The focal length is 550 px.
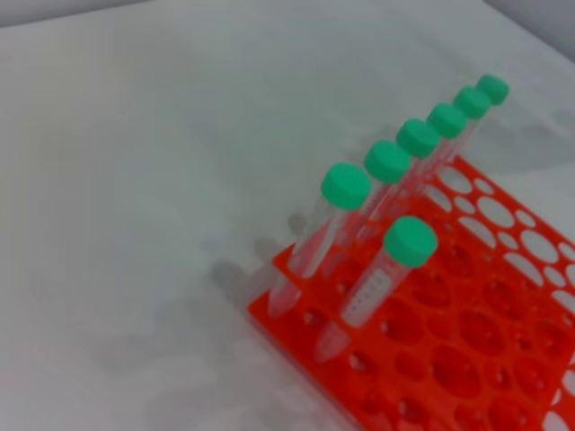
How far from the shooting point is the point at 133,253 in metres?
0.305

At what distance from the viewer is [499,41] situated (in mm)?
735

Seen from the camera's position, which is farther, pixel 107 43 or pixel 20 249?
pixel 107 43

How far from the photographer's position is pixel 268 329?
296 mm

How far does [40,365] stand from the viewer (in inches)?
9.77

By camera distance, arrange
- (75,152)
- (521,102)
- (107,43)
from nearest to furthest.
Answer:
(75,152) → (107,43) → (521,102)

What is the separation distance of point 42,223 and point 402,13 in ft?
1.761

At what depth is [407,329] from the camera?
285 millimetres

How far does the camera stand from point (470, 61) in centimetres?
65.5

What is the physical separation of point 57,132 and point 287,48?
25.1 centimetres

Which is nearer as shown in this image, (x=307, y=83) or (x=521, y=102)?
(x=307, y=83)

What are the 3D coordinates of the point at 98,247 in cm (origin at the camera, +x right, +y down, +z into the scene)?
(-10.0, 1.6, 30.0)

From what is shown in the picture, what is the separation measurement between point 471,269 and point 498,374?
7.2 centimetres

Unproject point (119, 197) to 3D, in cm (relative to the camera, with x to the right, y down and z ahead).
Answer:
(-9.6, -1.3, 32.8)

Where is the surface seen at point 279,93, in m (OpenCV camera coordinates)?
(-0.001, -0.106, 0.464)

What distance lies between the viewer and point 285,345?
0.954ft

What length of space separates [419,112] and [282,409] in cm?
34.7

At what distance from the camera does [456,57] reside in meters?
0.648

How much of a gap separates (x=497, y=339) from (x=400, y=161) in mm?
116

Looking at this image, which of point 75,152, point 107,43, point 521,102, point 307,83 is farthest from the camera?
point 521,102

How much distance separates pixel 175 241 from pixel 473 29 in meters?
0.581

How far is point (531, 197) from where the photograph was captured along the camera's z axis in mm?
497

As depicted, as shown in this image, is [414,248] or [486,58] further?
[486,58]
